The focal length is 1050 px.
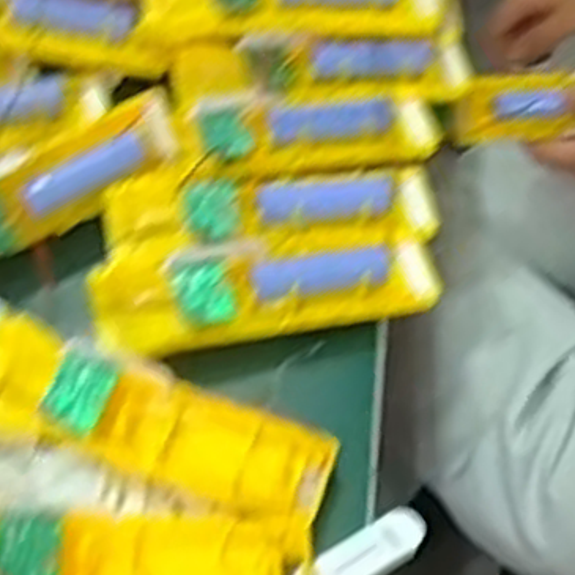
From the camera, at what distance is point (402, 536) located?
431 millimetres

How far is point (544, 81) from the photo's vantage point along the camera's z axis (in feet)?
2.471

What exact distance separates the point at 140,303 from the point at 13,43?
0.664ft

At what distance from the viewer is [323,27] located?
1.946ft

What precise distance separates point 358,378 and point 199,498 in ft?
0.347

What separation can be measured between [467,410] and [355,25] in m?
0.225

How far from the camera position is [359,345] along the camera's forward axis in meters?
0.507

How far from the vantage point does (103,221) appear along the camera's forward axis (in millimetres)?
537

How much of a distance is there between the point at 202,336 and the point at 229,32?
20.1 centimetres

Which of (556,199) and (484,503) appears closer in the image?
(484,503)

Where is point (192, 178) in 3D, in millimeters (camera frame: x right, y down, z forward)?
(-48, -54, 542)

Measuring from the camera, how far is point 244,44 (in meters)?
0.594

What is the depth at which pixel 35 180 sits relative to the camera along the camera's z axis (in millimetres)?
523

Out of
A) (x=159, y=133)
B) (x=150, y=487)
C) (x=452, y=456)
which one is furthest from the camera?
(x=452, y=456)

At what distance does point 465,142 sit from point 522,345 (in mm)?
179

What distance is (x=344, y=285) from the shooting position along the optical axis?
0.498 m

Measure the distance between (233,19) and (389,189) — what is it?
13.6 cm

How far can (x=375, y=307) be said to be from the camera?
1.644 feet

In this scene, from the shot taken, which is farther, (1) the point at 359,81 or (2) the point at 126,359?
(1) the point at 359,81

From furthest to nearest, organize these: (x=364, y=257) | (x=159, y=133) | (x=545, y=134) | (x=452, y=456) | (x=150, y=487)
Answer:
(x=545, y=134), (x=452, y=456), (x=159, y=133), (x=364, y=257), (x=150, y=487)

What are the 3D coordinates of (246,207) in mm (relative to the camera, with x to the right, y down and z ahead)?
(-20, -38, 521)

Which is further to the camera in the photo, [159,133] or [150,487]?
[159,133]

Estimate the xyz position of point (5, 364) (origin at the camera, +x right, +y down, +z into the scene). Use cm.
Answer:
(-12.3, 3.4, 45.9)
